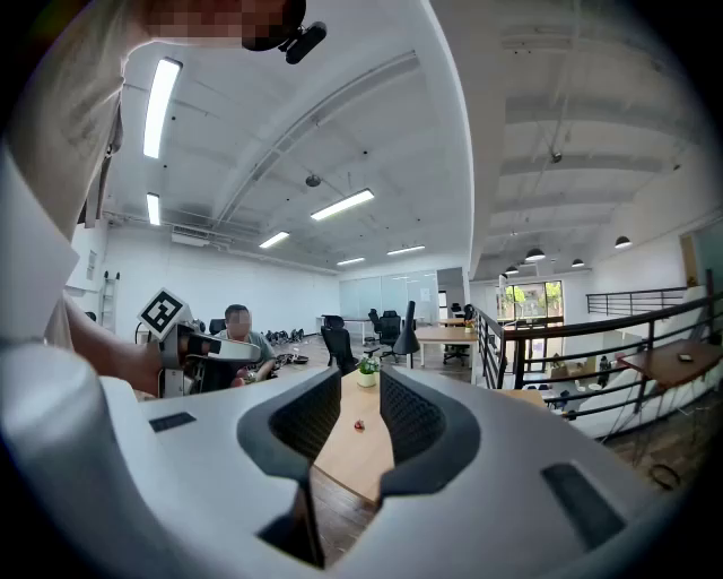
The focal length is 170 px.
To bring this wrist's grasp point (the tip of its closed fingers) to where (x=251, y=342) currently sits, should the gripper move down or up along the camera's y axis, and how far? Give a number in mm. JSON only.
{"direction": "down", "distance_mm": 428}

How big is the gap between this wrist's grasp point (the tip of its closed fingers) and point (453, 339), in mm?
2265

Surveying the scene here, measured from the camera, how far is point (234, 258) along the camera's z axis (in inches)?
169.46

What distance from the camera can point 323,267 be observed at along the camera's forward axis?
638.0 cm

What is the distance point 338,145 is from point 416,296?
4.68 m

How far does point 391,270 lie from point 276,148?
4845 mm

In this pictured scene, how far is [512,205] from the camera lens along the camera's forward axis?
10.070 ft

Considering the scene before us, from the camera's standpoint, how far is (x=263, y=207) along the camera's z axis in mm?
3449

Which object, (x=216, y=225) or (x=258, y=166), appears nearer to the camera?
(x=258, y=166)

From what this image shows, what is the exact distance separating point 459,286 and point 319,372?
585.4cm

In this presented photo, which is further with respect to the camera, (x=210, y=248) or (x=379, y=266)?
(x=379, y=266)

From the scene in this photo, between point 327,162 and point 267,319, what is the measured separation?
459.6 centimetres

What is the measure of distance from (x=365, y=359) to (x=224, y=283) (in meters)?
4.97

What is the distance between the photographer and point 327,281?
682.6cm

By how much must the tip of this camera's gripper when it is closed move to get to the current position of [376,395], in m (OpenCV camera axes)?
(0.079, 0.565, 0.740)

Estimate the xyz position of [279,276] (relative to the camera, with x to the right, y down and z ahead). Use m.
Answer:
(-2.860, -0.274, 5.406)

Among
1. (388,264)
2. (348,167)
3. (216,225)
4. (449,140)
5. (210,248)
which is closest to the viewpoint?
(449,140)

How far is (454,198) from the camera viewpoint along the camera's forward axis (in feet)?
11.08

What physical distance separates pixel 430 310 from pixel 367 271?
2.62m

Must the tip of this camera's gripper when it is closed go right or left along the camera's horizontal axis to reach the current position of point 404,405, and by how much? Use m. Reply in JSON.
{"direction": "right", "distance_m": 0.029}

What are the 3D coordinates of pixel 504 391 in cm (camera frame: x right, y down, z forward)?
(75.1, 57.4, 65.9)

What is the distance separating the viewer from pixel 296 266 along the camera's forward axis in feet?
19.43

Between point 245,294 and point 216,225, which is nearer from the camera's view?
point 216,225

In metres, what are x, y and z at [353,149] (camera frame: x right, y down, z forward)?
(-0.166, -2.087, 2.218)

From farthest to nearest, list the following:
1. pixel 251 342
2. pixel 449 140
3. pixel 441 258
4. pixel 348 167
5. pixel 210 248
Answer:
1. pixel 441 258
2. pixel 210 248
3. pixel 348 167
4. pixel 449 140
5. pixel 251 342

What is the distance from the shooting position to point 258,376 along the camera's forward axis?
44.44 inches

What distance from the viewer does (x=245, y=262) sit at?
179.87 inches
